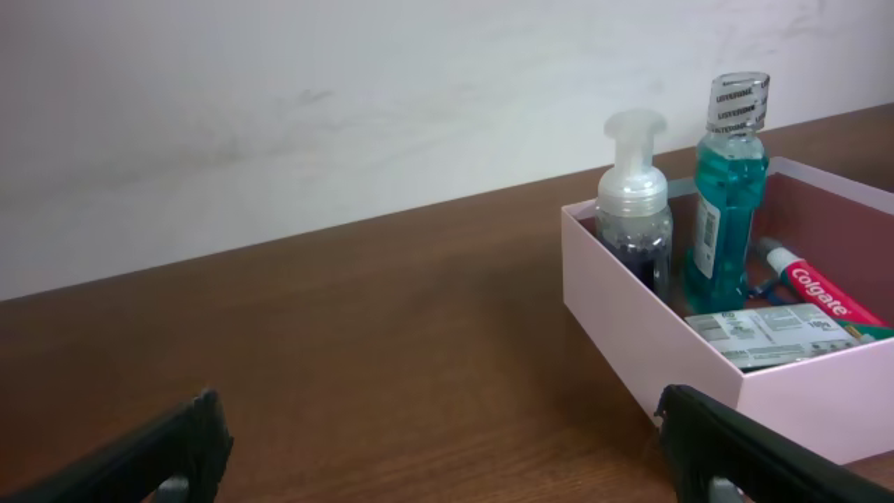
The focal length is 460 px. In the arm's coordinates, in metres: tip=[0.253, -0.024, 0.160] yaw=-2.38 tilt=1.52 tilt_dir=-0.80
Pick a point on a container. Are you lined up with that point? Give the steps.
Container: at (671, 355)
Spot straight below the gripper: below the image
Error right in the image ≈ 0.105 m
Error up in the image ≈ 0.118 m
Image right, in the arm's axes = (cos(yaw), sin(yaw)) = (cos(-2.38), sin(-2.38)) = (-0.724, -0.690)
Image up, in the arm's axes = (-sin(yaw), cos(yaw)) = (0.690, -0.724)
Move = error right × image right + error up × image up = 0.105 × (-0.724, -0.690) + 0.118 × (0.690, -0.724) = (0.005, -0.158) m
Goal = tip + move = (0.253, -0.024) + (0.005, -0.158) = (0.258, -0.182) m
Length of the move = √(0.005² + (-0.158)²) = 0.158 m
Lined up (within 0.02 m)? 0.158 ≥ 0.02, so no
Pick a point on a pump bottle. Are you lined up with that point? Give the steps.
Pump bottle: at (632, 210)
Spot straight below the gripper: below the image
Error right in the image ≈ 0.110 m
Error up in the image ≈ 0.199 m
Image right, in the arm's axes = (cos(yaw), sin(yaw)) = (cos(-2.38), sin(-2.38)) = (-0.724, -0.690)
Image up, in the arm's axes = (-sin(yaw), cos(yaw)) = (0.690, -0.724)
Move = error right × image right + error up × image up = 0.110 × (-0.724, -0.690) + 0.199 × (0.690, -0.724) = (0.058, -0.220) m
Goal = tip + move = (0.253, -0.024) + (0.058, -0.220) = (0.311, -0.244) m
Length of the move = √(0.058² + (-0.220)²) = 0.228 m
Lined up (within 0.02 m)? 0.228 ≥ 0.02, so no
